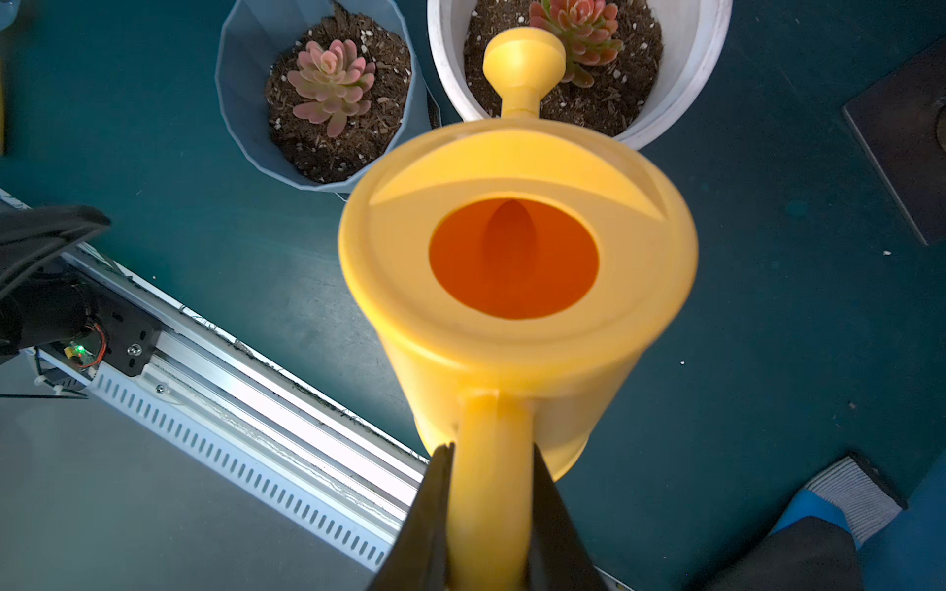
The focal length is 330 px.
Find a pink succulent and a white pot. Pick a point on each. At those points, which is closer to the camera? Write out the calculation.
Pink succulent: pixel (333, 79), depth ≈ 23.8 cm
White pot: pixel (694, 21), depth ≈ 19.8 cm
Comparison: 19.8 < 23.8
Answer: white pot
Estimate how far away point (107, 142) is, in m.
0.373
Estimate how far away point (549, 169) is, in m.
0.093
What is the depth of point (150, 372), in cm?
38.8
